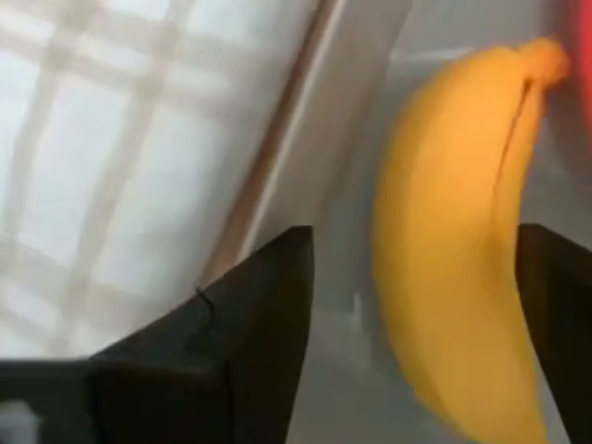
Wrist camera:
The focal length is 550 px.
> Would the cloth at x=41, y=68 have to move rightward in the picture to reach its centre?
Yes.
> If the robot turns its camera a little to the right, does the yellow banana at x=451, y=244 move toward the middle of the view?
Yes.
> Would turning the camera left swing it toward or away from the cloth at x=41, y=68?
Toward.
